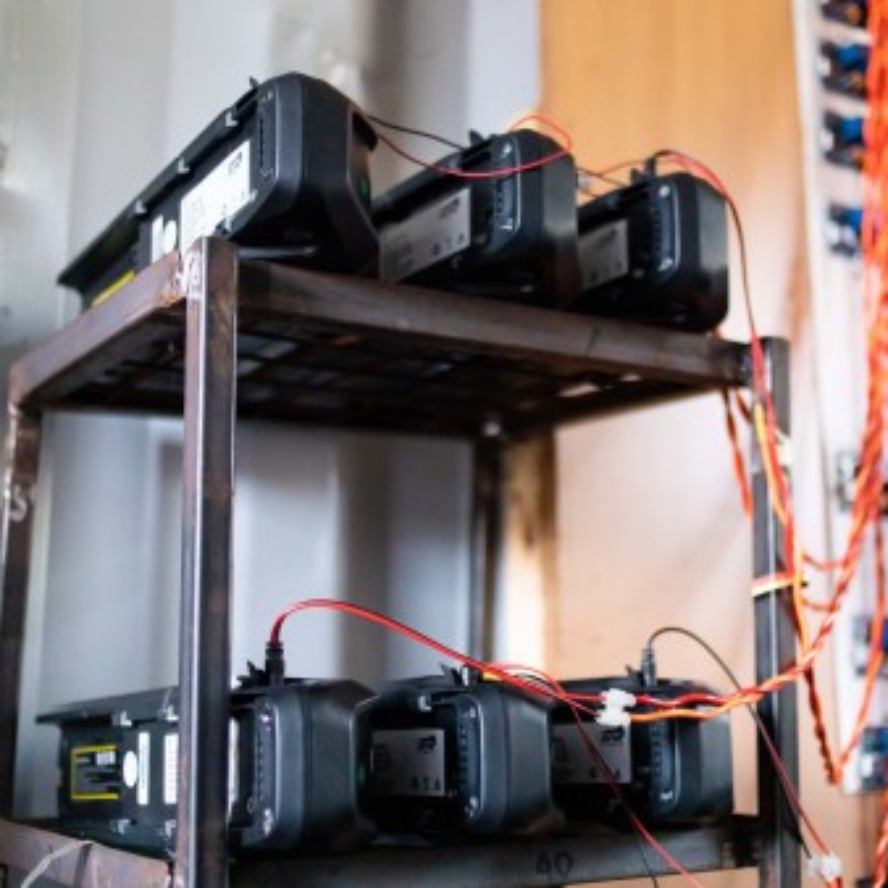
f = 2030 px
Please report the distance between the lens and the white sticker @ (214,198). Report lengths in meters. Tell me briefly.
1.26 metres or so.
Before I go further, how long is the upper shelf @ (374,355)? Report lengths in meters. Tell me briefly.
around 0.49 metres
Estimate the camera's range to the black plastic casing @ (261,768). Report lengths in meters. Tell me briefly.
Maybe 1.17 metres.
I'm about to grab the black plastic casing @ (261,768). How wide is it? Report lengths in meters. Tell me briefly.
About 0.09 metres.
